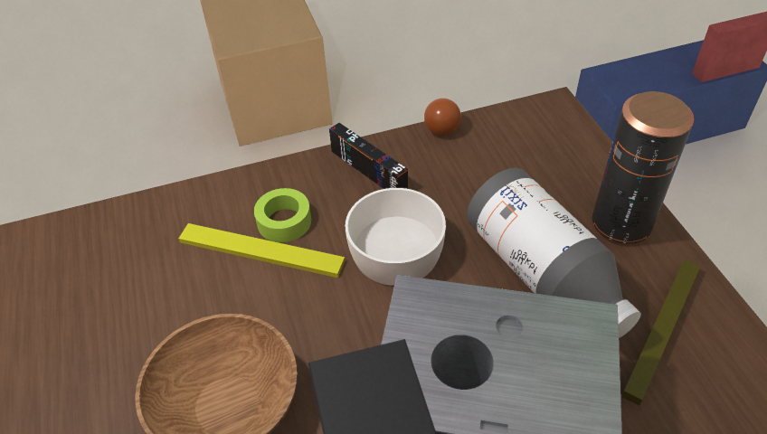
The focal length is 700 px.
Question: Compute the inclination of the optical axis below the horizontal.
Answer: 48°

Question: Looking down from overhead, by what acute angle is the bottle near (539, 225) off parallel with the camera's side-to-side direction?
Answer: 59°

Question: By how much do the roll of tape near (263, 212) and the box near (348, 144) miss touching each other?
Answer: 6.8 centimeters

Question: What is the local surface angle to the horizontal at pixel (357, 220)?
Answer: 84°

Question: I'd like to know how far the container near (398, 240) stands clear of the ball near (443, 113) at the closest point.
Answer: 10.7 centimeters

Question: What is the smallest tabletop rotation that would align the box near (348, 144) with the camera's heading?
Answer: 42°

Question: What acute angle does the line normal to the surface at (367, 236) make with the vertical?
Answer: 0°

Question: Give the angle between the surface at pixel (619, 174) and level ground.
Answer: 90°

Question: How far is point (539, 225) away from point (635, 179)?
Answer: 8.7 centimeters

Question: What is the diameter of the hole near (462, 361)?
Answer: 4.1 centimeters

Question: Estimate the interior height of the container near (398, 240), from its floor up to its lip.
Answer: 3.2 centimeters

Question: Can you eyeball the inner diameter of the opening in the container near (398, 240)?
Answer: 8.1 centimeters

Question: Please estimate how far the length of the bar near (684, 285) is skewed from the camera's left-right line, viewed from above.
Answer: 57°

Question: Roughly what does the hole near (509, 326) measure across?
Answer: 1.8 centimeters

